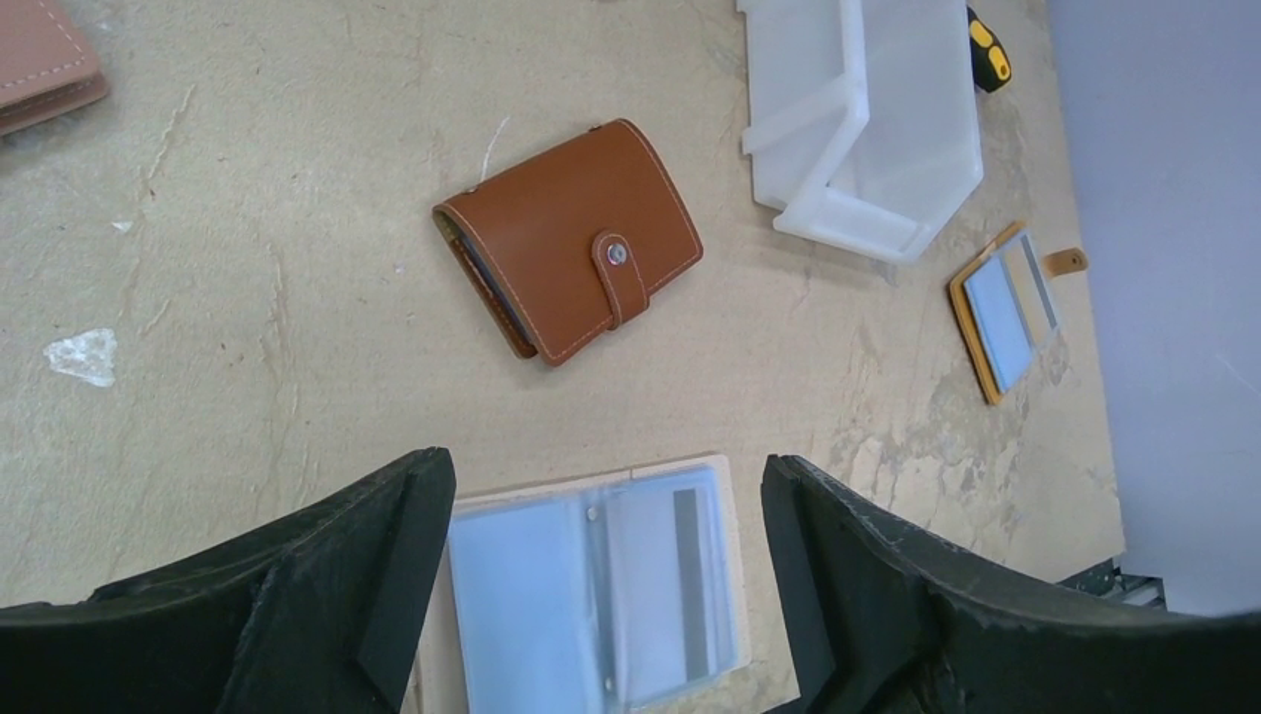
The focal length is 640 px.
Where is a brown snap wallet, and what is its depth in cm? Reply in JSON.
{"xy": [573, 238], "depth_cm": 26.7}
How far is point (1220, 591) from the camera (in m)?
0.598
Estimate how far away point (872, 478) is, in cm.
39.9
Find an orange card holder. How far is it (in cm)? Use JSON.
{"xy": [1004, 313], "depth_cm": 50.6}
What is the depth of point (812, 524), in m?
0.112
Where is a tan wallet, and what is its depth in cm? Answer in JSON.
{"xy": [37, 67], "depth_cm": 17.5}
